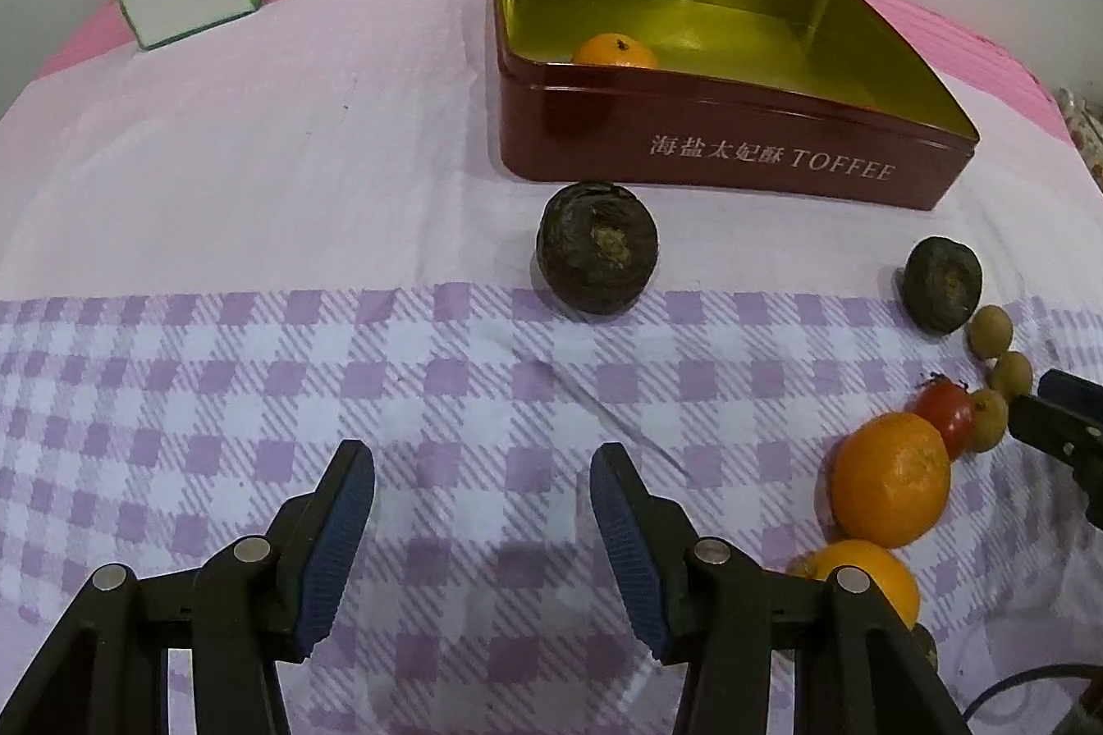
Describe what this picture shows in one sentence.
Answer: A black gripper reaches over a table with a purple and white checked cloth, where there are orange fruits, dark wrinkled round items, small brownish fruits and a dark red tin.
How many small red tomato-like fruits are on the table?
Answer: Just one
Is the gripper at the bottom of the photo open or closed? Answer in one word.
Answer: Open
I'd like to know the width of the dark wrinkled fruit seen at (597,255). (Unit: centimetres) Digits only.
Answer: 3.6
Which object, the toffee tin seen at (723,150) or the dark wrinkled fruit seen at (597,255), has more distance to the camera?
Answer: toffee tin
